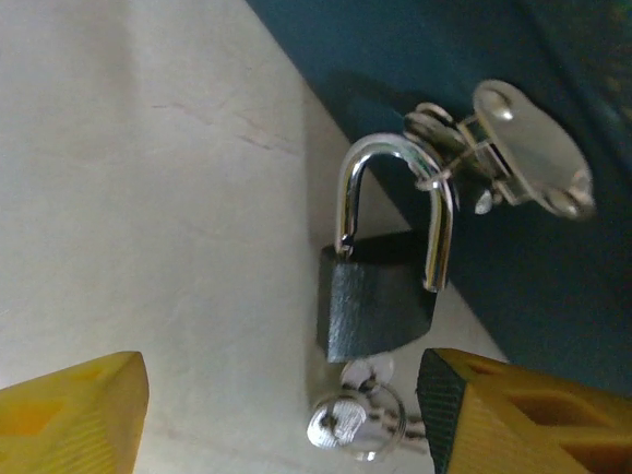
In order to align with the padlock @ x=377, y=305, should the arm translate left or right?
right
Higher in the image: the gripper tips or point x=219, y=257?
Point x=219, y=257
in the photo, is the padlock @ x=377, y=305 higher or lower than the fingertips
Higher
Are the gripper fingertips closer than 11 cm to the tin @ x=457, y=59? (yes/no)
Yes
